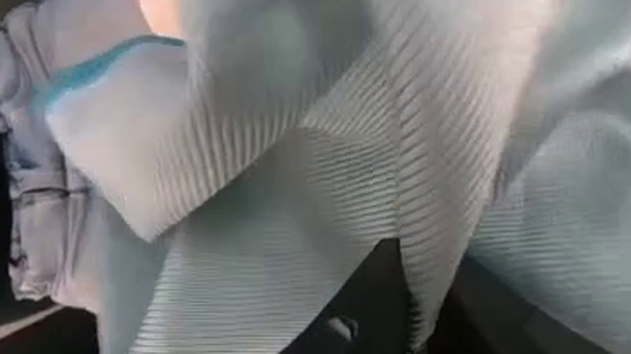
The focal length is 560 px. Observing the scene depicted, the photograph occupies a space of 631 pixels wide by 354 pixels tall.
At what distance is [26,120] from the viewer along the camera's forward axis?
587 mm

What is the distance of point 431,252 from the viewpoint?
93 millimetres

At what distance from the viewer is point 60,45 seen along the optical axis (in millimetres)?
596

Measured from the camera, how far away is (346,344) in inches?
2.53

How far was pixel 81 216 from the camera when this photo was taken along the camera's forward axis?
61.7 cm

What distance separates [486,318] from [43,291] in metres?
0.682

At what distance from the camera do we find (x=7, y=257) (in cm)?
60.9

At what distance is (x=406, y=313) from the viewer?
0.077m

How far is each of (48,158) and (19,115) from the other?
1.98 inches

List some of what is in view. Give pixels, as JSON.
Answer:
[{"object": "pale blue towel", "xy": [510, 125]}]

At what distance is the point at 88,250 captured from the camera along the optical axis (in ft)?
2.069

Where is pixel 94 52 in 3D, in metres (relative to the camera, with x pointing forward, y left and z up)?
(0.571, 0.215, 0.123)

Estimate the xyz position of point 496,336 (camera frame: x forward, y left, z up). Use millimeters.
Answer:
(66, -22, -19)
